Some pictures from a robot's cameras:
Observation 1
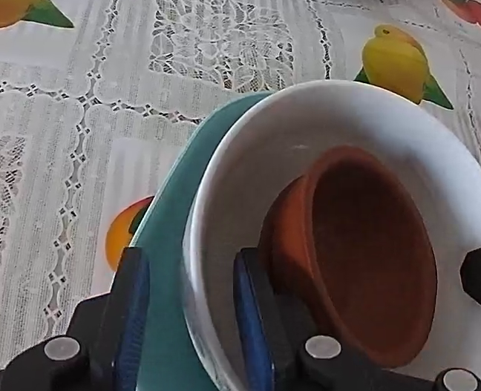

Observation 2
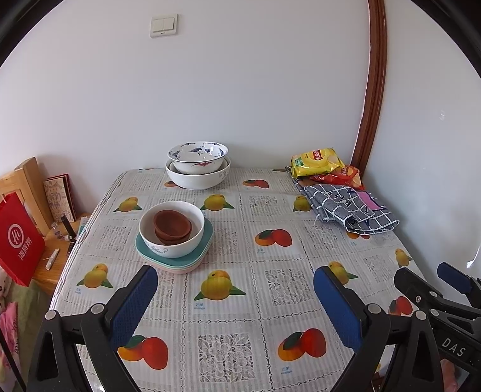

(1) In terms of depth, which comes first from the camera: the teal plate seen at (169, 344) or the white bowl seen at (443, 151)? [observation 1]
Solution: The teal plate
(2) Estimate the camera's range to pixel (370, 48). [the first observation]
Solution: Around 27.5 centimeters
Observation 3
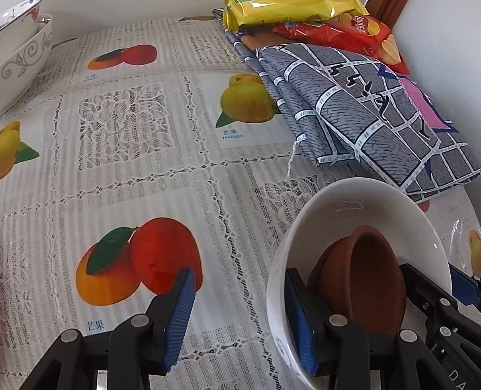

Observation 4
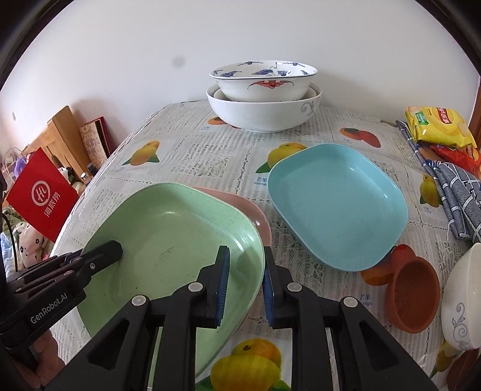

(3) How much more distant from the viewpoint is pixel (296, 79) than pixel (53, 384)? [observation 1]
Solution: Around 17.7 centimeters
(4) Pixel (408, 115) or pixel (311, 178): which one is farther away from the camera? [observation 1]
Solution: Pixel (408, 115)
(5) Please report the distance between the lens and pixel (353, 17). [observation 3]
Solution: Around 28.2 centimeters
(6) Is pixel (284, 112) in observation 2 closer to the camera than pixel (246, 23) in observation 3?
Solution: No
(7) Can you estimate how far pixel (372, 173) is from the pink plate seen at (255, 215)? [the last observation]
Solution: Around 15.6 centimeters
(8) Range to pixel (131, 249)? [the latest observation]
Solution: Around 14.6 centimeters
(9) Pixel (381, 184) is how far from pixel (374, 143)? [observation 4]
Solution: Around 13.8 centimeters
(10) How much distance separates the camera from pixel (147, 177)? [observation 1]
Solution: Around 19.5 centimeters
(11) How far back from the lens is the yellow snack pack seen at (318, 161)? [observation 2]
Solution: Around 61.9 centimeters
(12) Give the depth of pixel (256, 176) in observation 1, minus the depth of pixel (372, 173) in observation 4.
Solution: -4.5 centimeters
